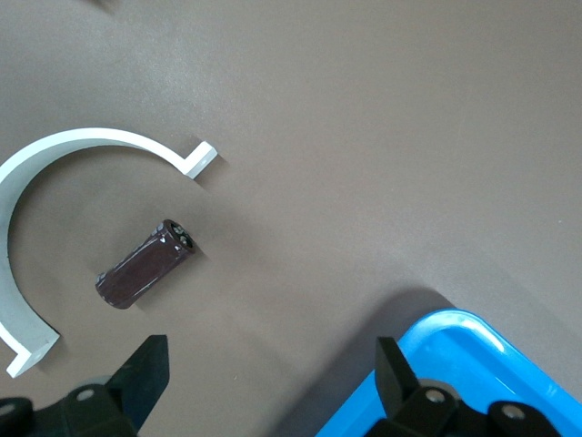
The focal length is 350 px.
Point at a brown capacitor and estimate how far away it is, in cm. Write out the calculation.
Pixel: (168, 246)
Opposite edges: (103, 299), (184, 231)
Size in pixels = √((184 - 103)² + (299 - 231)²) = 106 px
Real size ≈ 6.6 cm
Depth = focal length × real size / size in pixels = 350 × 6.6 / 106 = 21.8 cm
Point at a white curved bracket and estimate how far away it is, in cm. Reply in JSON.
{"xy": [25, 331], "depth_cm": 24.0}
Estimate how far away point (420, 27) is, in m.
0.250
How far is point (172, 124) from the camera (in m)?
0.247
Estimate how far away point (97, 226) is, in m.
0.249
